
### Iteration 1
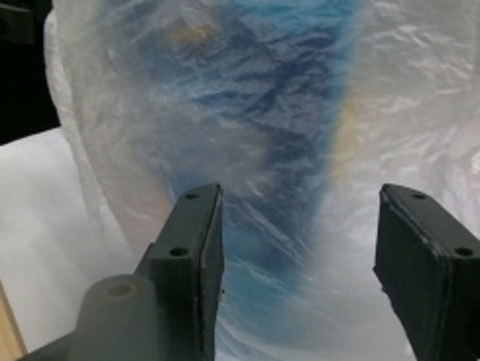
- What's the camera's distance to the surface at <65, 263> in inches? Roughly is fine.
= 15
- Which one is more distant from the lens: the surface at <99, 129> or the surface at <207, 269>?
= surface at <99, 129>
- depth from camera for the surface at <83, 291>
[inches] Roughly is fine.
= 13
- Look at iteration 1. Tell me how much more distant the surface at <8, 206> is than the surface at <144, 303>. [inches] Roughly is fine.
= 15

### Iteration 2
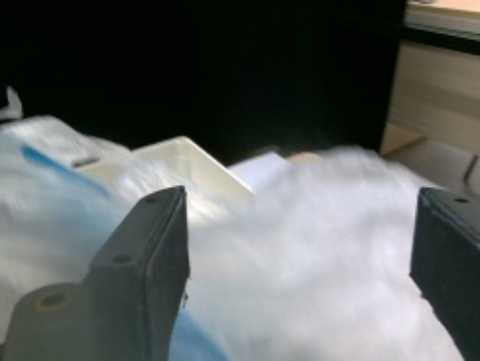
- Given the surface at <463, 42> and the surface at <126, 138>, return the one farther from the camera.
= surface at <126, 138>
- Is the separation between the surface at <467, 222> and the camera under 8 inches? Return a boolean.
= true
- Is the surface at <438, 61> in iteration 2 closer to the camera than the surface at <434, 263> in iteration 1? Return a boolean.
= false
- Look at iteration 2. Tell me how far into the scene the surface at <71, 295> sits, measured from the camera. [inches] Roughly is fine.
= 3
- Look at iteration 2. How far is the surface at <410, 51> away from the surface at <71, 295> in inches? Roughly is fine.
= 67
